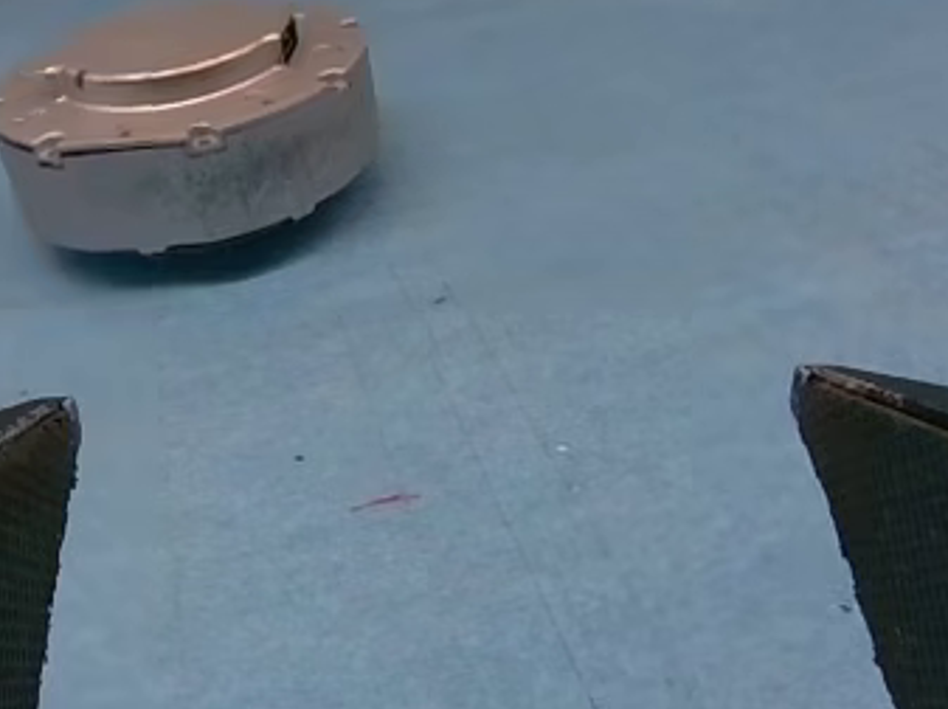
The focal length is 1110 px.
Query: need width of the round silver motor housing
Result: From the image, the width of the round silver motor housing is estimated at 86 millimeters.
